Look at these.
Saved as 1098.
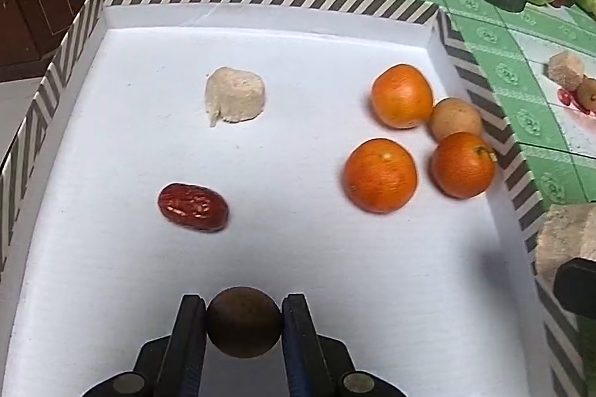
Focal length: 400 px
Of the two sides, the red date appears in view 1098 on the left.
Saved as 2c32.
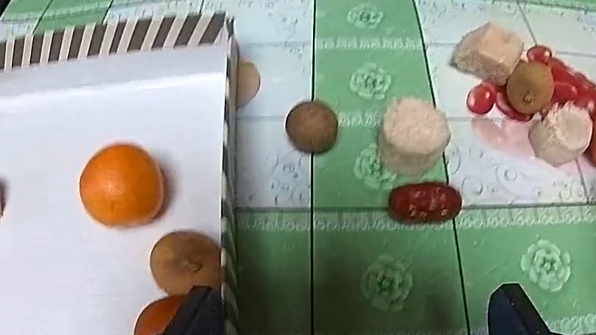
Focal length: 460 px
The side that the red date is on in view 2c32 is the right.
